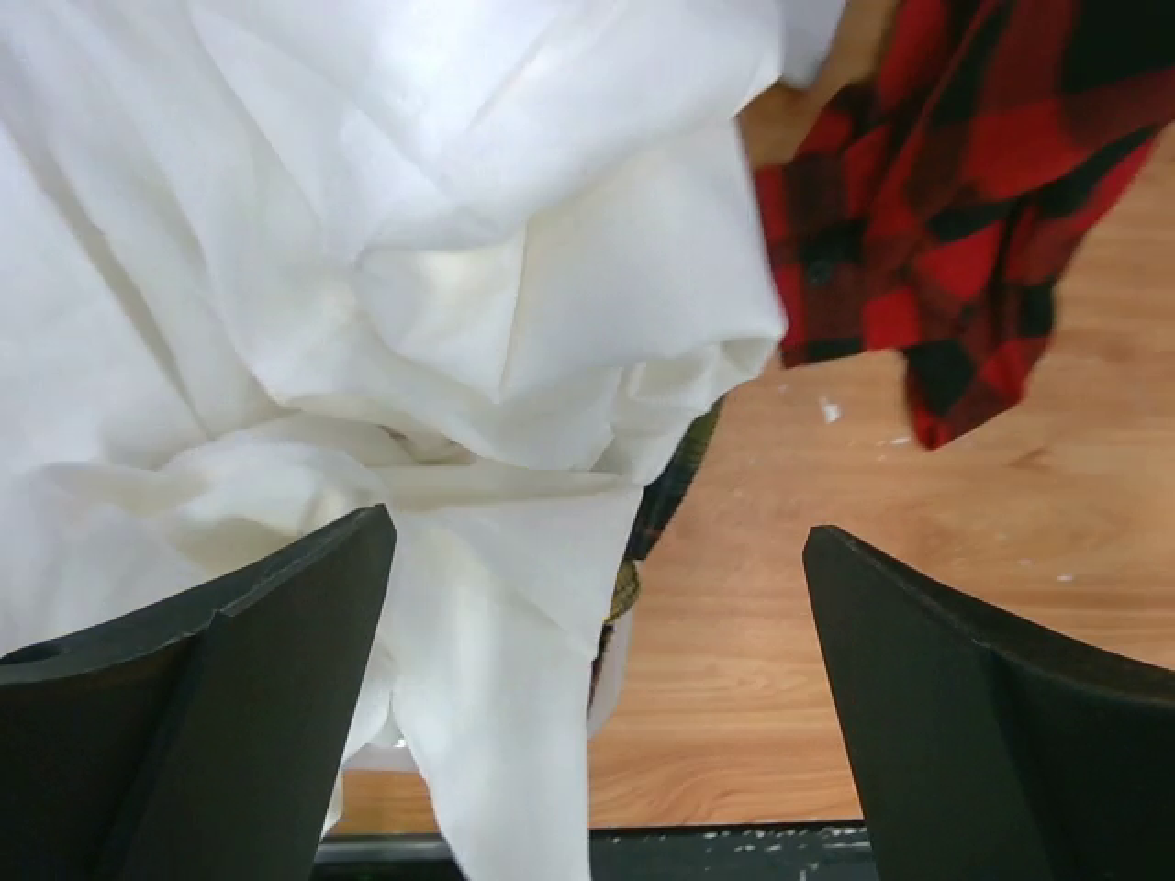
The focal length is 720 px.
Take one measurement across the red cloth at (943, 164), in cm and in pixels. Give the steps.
Actual span ≈ 13.0 cm
Edges: (830, 103), (1080, 239)
Apparent span = √((1080 − 830)² + (239 − 103)²) = 285 px
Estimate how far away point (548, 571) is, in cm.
19.6
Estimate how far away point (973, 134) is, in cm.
23.0
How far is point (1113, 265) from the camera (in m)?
0.38
